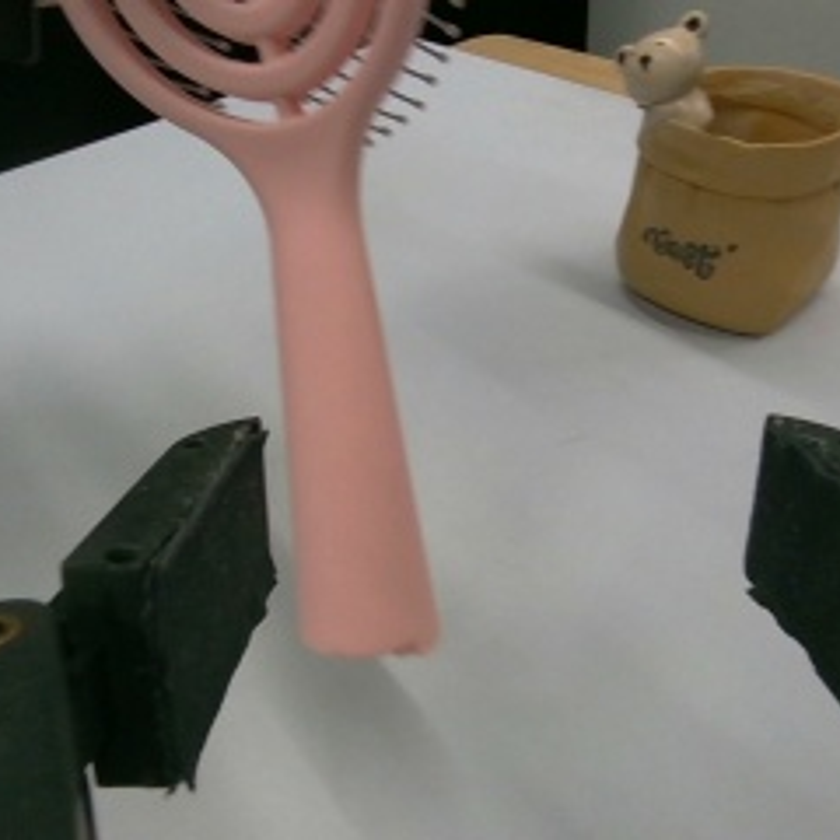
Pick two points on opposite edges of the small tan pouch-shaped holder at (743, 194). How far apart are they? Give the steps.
Actual size ≈ 9.8 cm
Edges: (682, 315), (754, 66)
Size in pixels = √((754 − 682)² + (315 − 66)²) = 259 px
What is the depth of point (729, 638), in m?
0.199
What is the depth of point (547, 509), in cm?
24.0
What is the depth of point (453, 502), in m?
0.246
